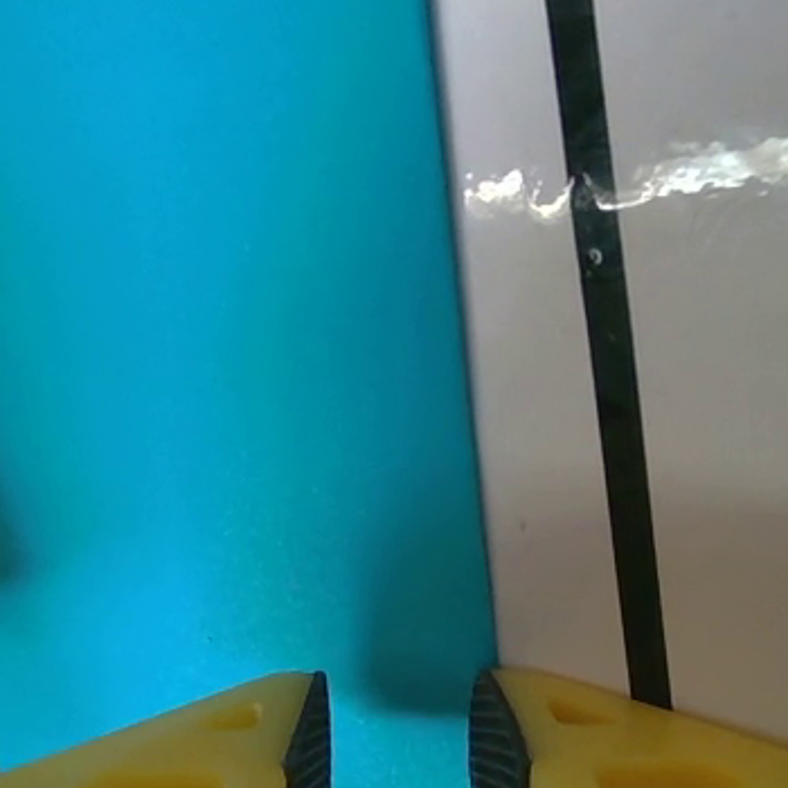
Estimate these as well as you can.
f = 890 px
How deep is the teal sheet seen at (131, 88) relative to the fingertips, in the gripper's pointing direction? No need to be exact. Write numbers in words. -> Thirty-three millimetres.
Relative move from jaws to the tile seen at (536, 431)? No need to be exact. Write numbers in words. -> Eleven millimetres right, then thirty-three millimetres up, then one millimetre forward.
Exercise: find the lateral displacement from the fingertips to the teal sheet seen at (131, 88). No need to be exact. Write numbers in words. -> Thirty millimetres left.
